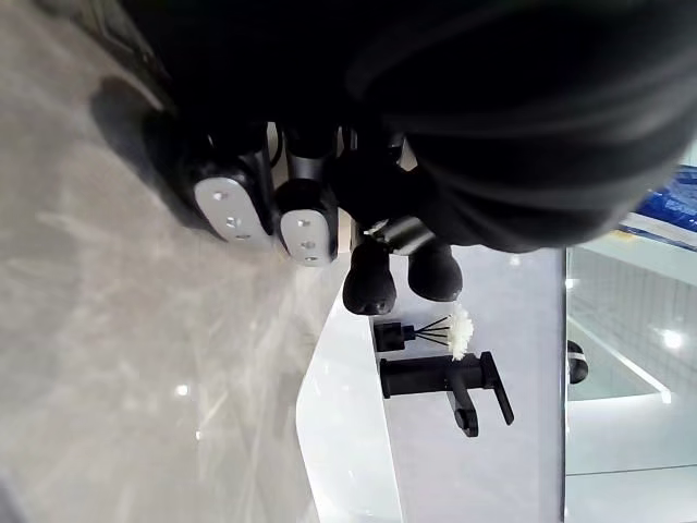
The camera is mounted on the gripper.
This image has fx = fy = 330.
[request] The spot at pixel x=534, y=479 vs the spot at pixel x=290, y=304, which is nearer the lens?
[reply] the spot at pixel x=290, y=304
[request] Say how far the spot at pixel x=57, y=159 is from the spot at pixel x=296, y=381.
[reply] approx. 94 mm
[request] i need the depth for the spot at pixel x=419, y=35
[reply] approx. 43 mm
